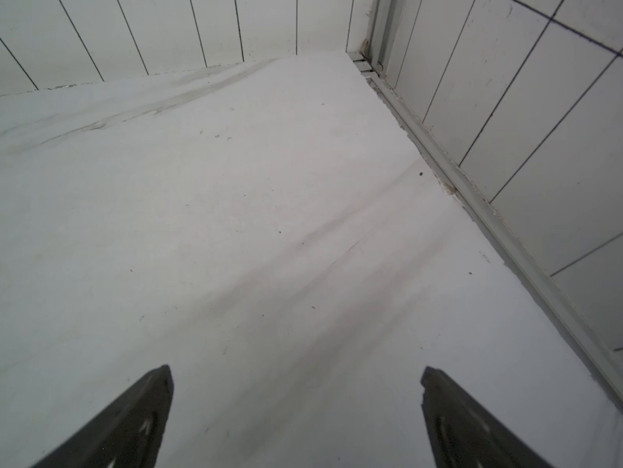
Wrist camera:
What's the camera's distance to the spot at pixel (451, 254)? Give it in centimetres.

The camera is 20.2 centimetres from the spot at pixel (451, 254).

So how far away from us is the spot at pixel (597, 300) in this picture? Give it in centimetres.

Somewhere near 19.6 centimetres.

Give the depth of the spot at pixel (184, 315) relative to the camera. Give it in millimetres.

Depth: 161 millimetres.

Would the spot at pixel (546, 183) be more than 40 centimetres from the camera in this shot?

no

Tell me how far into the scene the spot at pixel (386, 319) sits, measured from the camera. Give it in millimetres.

I'd estimate 167 millimetres.

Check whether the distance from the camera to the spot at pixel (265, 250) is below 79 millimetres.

no

